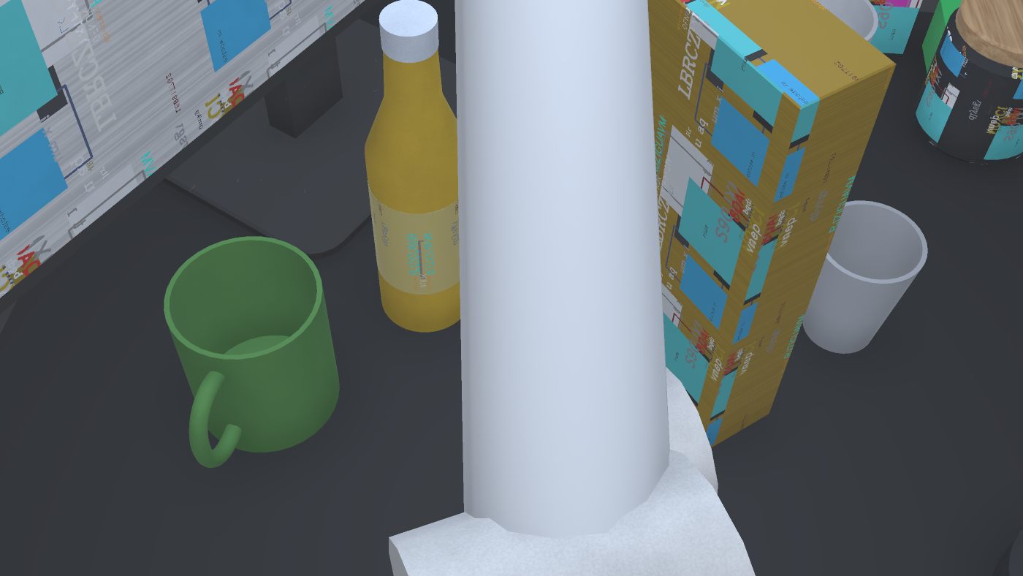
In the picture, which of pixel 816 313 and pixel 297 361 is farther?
pixel 816 313

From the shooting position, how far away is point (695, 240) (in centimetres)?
59.0

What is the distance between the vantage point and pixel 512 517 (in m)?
0.321

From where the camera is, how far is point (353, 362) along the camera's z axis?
73.0 cm

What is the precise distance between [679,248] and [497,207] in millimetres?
286

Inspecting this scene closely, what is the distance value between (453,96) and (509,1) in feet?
1.745

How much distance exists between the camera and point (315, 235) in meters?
0.783

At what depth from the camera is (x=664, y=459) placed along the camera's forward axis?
1.102 ft

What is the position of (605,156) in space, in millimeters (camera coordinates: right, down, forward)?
(28, -39, 337)

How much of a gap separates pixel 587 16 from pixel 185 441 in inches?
17.65

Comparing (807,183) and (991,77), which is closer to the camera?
(807,183)

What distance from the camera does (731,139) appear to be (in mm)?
525

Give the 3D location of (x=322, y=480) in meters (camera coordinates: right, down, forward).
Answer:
(-0.112, 0.114, 0.677)

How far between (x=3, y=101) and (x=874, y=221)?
1.665 feet

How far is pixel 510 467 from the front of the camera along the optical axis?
32.3 cm

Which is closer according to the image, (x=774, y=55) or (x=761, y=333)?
(x=774, y=55)

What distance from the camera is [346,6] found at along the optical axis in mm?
802
